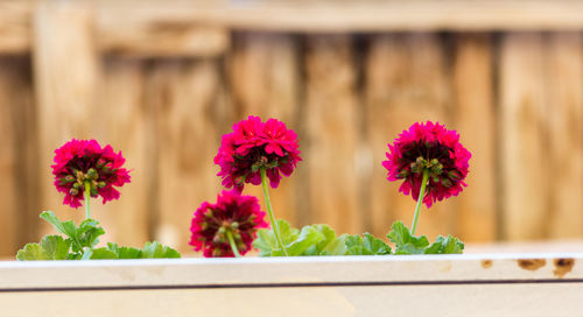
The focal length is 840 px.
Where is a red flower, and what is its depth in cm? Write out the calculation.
Position in the image: (429, 157)
Opposite edges: (388, 145), (464, 176)
Apparent size = sqrt((464 - 388)^2 + (176 - 145)^2) = 82 px
Real size: about 7.5 cm
Distance from the camera = focal length * real size / apparent size = 840 * 7.5 / 82 = 76.8 cm
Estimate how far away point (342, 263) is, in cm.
72.2
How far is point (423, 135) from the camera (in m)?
0.77
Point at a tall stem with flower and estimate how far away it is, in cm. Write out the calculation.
Position in the image: (258, 159)
Opposite edges: (251, 115), (283, 254)
Apparent size = sqrt((283 - 251)^2 + (254 - 115)^2) = 143 px
Real size: about 12.8 cm
Distance from the camera = focal length * real size / apparent size = 840 * 12.8 / 143 = 75.2 cm
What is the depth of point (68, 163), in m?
0.83
